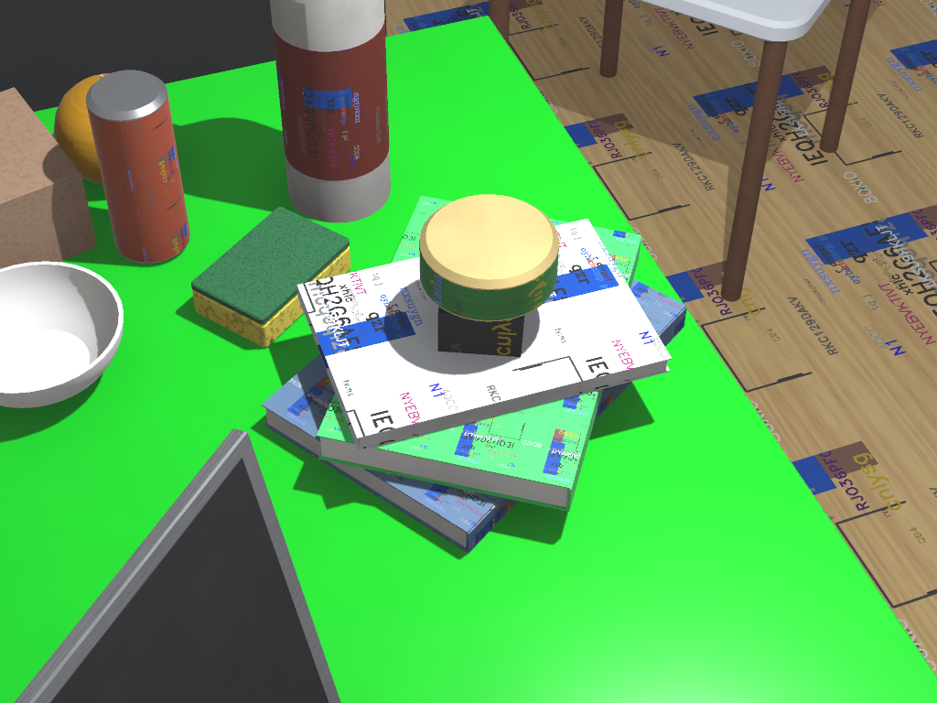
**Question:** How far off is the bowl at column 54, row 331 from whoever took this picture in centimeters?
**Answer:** 105.5 centimeters

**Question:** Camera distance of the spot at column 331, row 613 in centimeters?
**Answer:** 90.5 centimeters

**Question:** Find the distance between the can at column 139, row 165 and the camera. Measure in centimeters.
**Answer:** 104.0 centimeters

